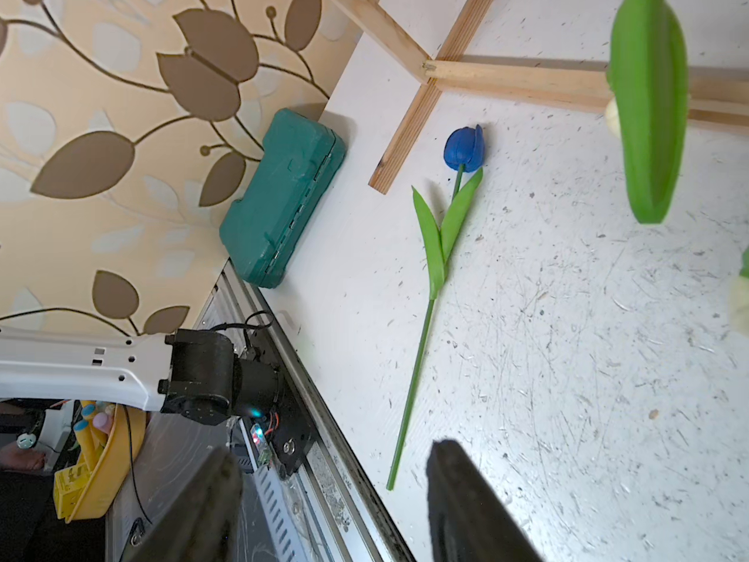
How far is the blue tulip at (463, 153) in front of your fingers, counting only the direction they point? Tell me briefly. Estimated 0.307 m.
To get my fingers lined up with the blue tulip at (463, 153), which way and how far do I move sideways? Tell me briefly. Just about 0.127 m to the right.
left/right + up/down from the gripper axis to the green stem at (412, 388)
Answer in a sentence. Go 0.077 m to the right and 0.182 m down.
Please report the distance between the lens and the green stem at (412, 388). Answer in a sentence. The depth is 0.361 m.
